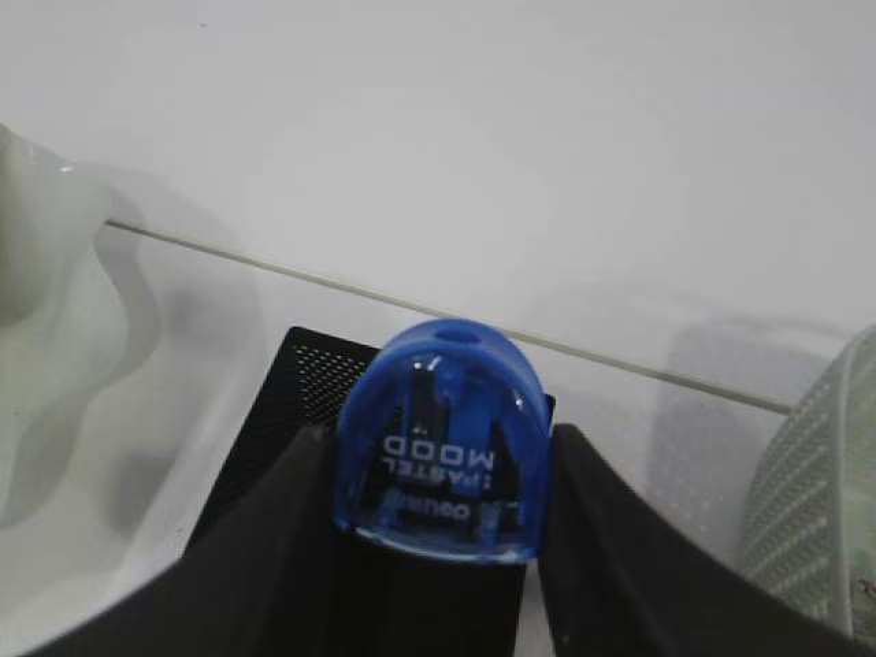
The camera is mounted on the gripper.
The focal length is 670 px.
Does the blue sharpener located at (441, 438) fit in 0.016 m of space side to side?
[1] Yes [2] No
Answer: 2
